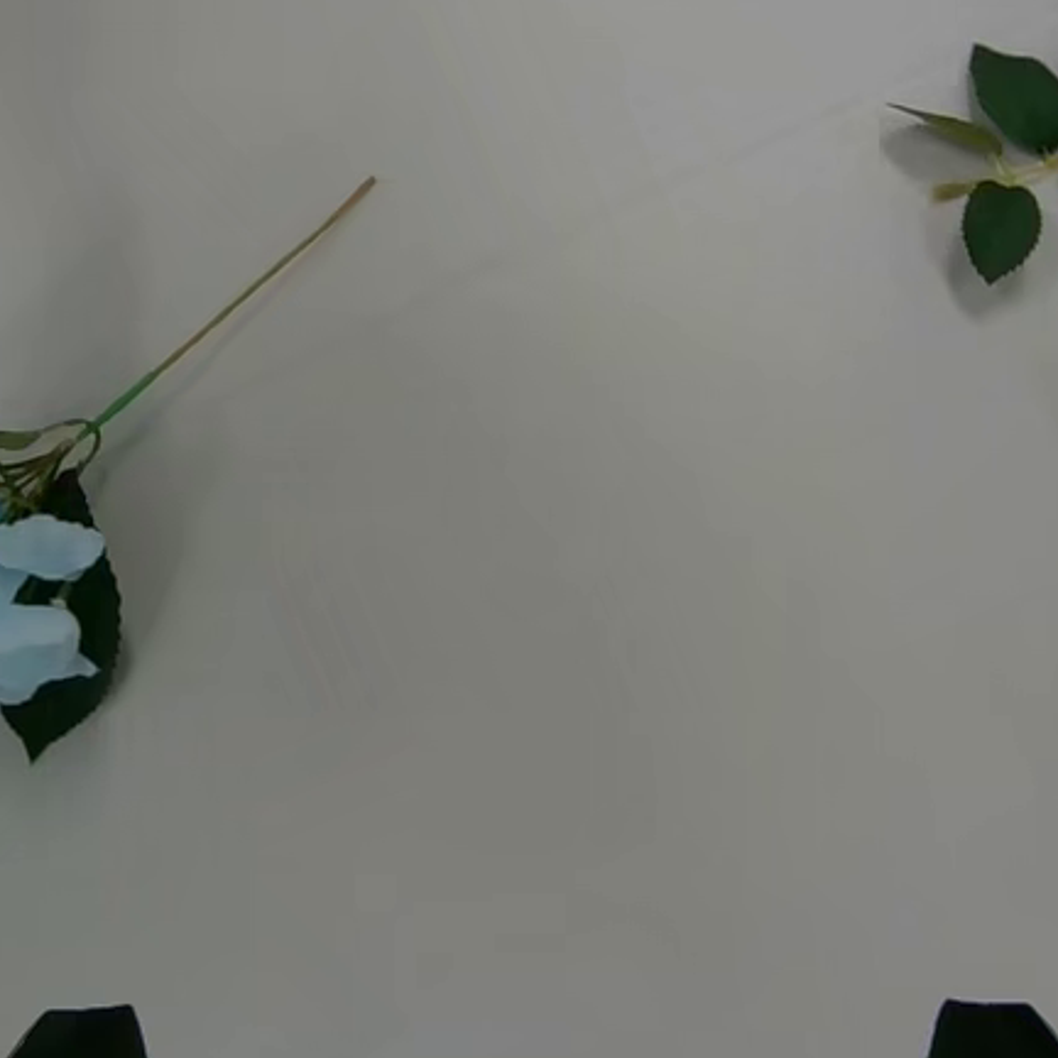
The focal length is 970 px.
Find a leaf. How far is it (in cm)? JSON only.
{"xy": [1027, 101], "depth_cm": 37.2}
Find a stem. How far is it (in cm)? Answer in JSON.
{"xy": [135, 390], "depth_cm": 41.9}
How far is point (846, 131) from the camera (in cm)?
39.3
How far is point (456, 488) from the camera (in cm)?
37.8
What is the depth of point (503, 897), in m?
0.328
